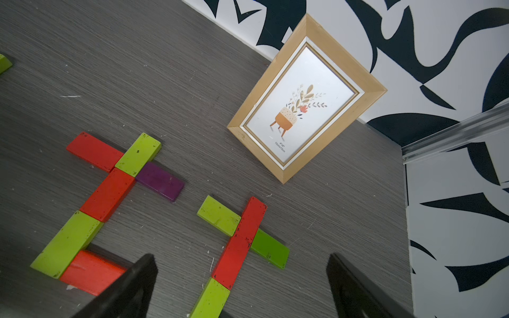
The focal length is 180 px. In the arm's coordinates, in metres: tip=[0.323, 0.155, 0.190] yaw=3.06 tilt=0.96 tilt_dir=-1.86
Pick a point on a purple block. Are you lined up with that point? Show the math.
Purple block: pixel (152, 177)
Going straight down, the gripper lands at: (208, 258)
Error right in the picture ≈ -0.090 m
Error up in the picture ≈ 0.093 m
Picture right, in the arm's axes = (cos(yaw), sin(yaw)) = (cos(3.06), sin(3.06)) = (-0.997, 0.082)
Picture up, in the arm's axes = (-sin(yaw), cos(yaw)) = (-0.082, -0.997)
Move = error right × picture right + error up × picture up = -0.090 × (-0.997, 0.082) + 0.093 × (-0.082, -0.997) = (0.082, -0.100) m
New position = tip + move = (0.323, 0.155) + (0.082, -0.100) = (0.405, 0.055) m
Distance to move = √(0.082² + (-0.100)²) = 0.129 m
Lined up (within 0.02 m)? 0.129 ≥ 0.02, so no
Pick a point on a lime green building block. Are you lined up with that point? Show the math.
Lime green building block: pixel (214, 295)
Going straight down, the gripper lands at: (208, 258)
Error right in the picture ≈ 0.010 m
Error up in the picture ≈ -0.037 m
Picture right, in the arm's axes = (cos(yaw), sin(yaw)) = (cos(3.06), sin(3.06)) = (-0.997, 0.082)
Picture up, in the arm's axes = (-sin(yaw), cos(yaw)) = (-0.082, -0.997)
Move = error right × picture right + error up × picture up = 0.010 × (-0.997, 0.082) + (-0.037) × (-0.082, -0.997) = (-0.007, 0.038) m
New position = tip + move = (0.323, 0.155) + (-0.007, 0.038) = (0.316, 0.193) m
Distance to move = √((-0.007)² + 0.038²) = 0.039 m
Lined up (within 0.02 m)? 0.039 ≥ 0.02, so no
